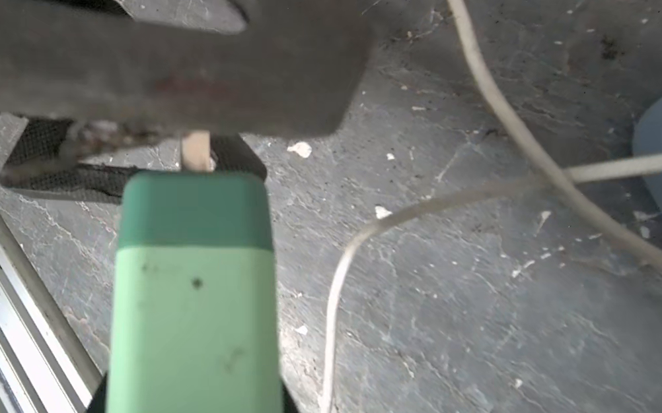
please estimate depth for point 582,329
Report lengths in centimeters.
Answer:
23.2
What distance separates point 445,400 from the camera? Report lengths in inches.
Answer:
9.6
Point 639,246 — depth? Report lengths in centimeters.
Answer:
22.4
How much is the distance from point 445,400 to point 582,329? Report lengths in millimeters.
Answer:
63
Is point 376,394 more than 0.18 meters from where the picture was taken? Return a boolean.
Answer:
True
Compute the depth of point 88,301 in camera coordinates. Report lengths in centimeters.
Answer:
27.8
